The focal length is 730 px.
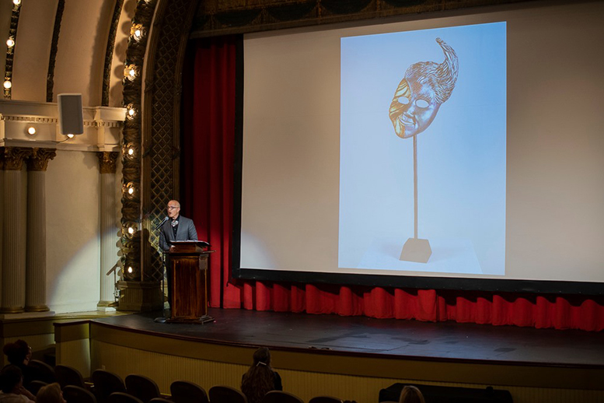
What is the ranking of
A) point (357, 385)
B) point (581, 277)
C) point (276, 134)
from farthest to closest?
point (276, 134)
point (581, 277)
point (357, 385)

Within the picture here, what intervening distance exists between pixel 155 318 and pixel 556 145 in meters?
4.51

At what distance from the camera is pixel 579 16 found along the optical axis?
23.2ft

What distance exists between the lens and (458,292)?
779 cm

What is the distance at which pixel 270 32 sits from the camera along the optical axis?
8.72 meters

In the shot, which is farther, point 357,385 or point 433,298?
point 433,298

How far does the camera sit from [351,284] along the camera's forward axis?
8094 millimetres

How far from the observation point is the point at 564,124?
23.3ft

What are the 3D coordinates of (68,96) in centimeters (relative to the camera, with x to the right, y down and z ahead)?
(-251, -113, 788)

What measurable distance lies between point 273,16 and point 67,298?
4073 mm

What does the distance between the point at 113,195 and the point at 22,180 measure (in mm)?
1058

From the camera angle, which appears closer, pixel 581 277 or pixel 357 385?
pixel 357 385

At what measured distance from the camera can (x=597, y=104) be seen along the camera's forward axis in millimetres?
6980

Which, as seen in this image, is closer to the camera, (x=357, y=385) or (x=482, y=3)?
(x=357, y=385)

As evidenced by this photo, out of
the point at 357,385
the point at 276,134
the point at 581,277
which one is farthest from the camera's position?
the point at 276,134

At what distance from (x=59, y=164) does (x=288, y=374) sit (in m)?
4.01

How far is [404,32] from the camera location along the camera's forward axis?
7.90m

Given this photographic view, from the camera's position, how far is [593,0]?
7.00 m

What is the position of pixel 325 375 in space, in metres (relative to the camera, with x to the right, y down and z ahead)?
(0.19, 1.43, 6.03)

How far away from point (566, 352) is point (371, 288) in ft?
8.66

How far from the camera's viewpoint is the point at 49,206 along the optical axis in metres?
8.40

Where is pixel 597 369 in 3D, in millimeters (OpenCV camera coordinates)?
(2142, 1220, 5316)

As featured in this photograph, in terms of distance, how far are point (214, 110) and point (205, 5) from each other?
1.30 m
